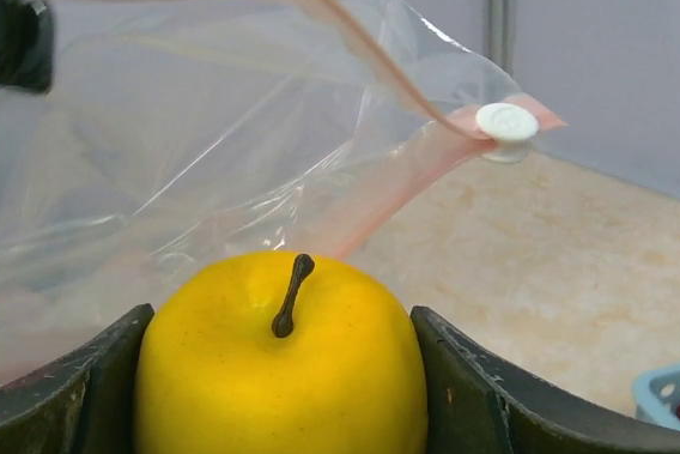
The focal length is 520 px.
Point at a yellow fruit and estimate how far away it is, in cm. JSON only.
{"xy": [279, 419], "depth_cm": 9.8}
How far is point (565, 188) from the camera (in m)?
0.66
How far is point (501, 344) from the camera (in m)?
0.45
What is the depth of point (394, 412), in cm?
10.5
